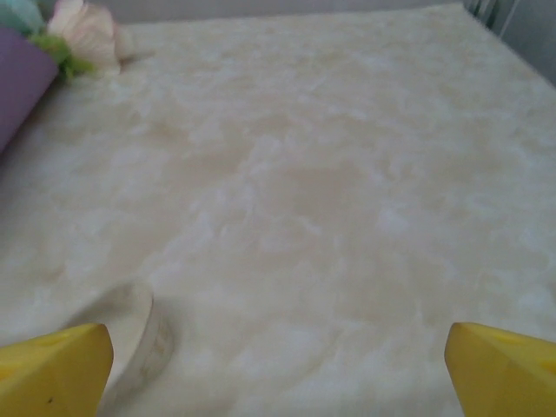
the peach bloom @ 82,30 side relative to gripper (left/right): left
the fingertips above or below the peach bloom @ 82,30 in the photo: below
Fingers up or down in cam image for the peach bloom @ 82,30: up
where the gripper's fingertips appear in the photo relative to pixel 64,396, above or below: above
